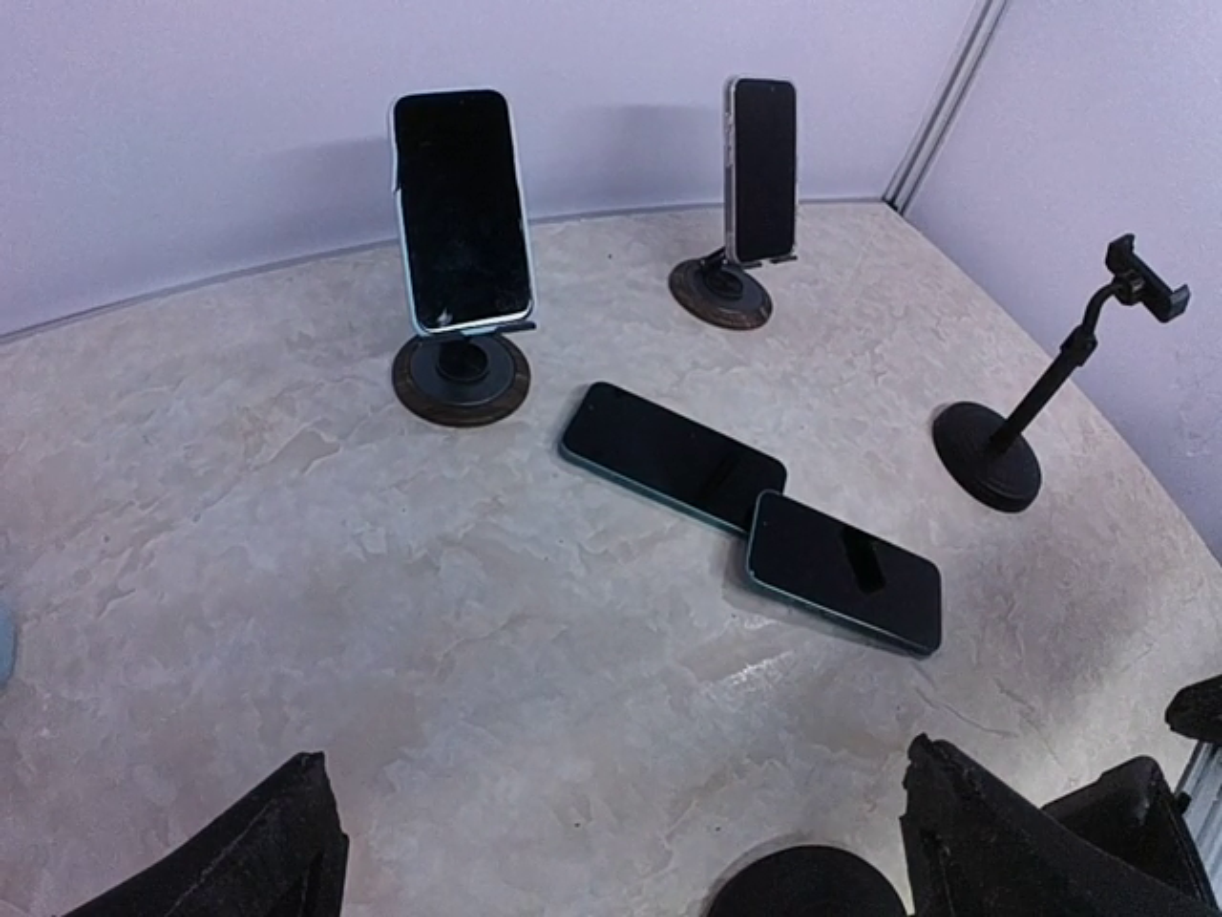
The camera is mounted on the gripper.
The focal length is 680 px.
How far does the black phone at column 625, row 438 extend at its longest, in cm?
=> around 12.8 cm
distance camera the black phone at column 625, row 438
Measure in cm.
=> It's roughly 43.3 cm from the lens.
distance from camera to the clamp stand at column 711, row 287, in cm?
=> Its depth is about 56.4 cm.
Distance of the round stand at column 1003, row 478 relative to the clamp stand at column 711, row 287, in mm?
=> I'd say 297 mm.
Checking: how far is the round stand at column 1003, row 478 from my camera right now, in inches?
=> It's about 19.4 in away.
